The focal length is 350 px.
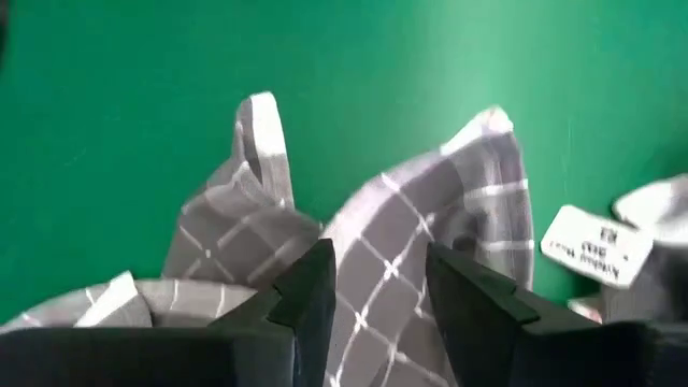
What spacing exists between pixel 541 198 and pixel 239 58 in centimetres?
23.2

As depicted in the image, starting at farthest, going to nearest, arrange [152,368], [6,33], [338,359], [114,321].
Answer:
1. [6,33]
2. [114,321]
3. [338,359]
4. [152,368]

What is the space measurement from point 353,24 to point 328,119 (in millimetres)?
74

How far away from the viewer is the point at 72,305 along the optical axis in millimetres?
229

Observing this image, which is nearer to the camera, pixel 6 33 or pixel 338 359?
pixel 338 359

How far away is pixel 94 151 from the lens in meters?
0.252

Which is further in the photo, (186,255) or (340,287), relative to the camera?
(186,255)

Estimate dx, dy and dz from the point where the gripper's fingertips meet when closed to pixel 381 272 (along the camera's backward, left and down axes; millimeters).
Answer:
(-88, -9, 25)

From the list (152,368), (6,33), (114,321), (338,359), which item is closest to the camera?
(152,368)

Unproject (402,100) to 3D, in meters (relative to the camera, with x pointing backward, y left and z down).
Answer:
(-0.242, -0.039, -0.066)

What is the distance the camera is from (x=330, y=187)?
0.238m

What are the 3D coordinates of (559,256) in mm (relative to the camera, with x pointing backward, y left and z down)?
(-216, -133, 38)

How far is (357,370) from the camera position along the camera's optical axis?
7.08 inches

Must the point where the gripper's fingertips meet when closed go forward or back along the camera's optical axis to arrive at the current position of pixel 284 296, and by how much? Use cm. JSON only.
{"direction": "back", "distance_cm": 4.1}

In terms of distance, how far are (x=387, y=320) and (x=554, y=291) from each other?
110 millimetres

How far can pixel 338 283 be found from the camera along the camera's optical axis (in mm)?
177

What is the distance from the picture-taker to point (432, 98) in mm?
241

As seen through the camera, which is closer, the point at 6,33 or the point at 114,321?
the point at 114,321

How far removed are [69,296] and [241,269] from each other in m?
0.118

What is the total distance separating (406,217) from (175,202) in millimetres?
161

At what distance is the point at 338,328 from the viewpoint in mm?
171

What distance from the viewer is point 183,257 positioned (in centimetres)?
22.6

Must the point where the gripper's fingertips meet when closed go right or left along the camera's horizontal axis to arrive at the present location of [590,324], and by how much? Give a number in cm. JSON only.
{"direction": "right", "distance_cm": 3.2}

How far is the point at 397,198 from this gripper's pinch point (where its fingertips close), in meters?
0.089

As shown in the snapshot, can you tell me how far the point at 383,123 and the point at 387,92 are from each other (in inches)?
0.87

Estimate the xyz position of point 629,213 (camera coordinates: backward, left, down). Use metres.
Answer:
(-0.217, -0.178, 0.012)

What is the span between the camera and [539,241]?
0.223 meters
